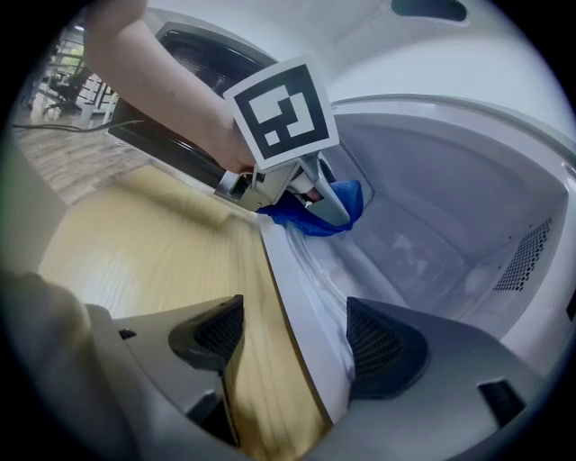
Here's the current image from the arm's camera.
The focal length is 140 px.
the cavity floor at (409, 257) z distance from camera (mm) = 247
the point at (238, 238) depth (from camera) (mm) = 189
nearer the camera, the point at (276, 170) or the point at (226, 177) = point at (276, 170)
estimated depth of the point at (261, 309) (mm) = 122
